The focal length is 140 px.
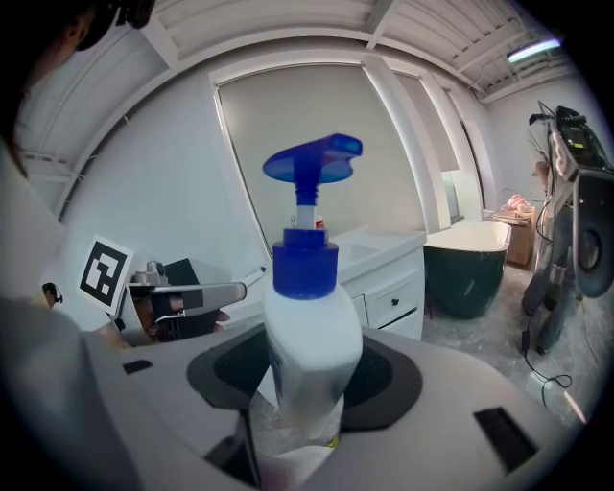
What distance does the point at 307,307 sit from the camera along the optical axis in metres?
0.076

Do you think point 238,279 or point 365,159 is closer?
point 238,279

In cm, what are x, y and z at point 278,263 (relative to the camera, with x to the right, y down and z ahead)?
(-1.6, 0.8, 7.9)

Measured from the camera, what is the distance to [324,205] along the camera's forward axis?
1082 millimetres

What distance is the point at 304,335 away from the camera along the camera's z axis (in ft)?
0.226

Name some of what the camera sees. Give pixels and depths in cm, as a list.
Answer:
- pump bottle [304, 326]: 7.1 cm

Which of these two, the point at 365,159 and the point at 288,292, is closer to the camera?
the point at 288,292

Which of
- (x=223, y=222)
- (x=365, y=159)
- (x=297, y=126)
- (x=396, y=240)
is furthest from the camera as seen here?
(x=365, y=159)

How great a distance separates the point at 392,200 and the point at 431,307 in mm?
984

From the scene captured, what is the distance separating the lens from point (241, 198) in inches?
33.90

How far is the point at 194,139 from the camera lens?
2.373 feet

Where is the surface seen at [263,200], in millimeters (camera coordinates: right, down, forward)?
(-322, -352, 1012)

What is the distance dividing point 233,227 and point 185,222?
36.4 cm

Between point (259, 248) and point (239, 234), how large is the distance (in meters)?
0.160

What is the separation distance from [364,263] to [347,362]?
477mm

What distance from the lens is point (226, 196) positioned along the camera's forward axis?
831 mm

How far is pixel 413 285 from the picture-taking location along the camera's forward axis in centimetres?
57.1

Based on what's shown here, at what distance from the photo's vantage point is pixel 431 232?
122.6 cm
